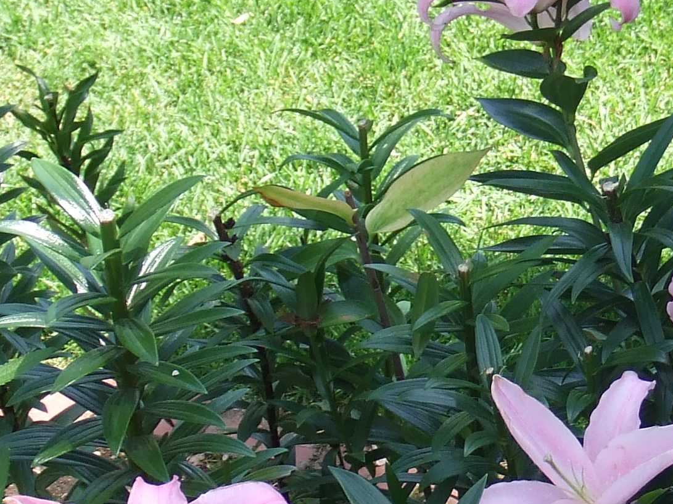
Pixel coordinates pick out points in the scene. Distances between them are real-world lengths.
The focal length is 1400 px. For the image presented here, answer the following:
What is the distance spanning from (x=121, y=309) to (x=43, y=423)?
32cm

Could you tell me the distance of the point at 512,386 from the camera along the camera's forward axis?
4.16 feet

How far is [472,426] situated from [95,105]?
8.76 ft

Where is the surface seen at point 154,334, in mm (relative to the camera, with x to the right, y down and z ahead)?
(-202, 94, 1604)

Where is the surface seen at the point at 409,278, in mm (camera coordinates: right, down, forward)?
(96, 35, 1841)

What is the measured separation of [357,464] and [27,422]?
497 mm

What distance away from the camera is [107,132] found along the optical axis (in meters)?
2.23

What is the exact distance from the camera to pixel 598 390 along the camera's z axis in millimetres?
1645

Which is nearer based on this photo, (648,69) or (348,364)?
(348,364)

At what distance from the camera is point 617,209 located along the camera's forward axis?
1694mm

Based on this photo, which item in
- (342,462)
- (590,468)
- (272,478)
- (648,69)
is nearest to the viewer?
(590,468)

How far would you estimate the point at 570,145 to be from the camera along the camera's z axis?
1.74 metres

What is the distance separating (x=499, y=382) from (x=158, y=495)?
1.06 ft

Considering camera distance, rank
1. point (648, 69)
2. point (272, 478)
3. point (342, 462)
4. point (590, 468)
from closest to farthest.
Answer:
point (590, 468), point (272, 478), point (342, 462), point (648, 69)

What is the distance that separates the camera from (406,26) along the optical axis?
168 inches

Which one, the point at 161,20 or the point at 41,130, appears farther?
the point at 161,20

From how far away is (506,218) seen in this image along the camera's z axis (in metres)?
3.45

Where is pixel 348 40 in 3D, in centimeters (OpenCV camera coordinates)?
(4, -63, 424)

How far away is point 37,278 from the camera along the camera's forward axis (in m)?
2.23

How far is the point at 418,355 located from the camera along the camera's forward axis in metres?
1.74

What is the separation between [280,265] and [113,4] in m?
2.72

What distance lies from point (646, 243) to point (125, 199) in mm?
923
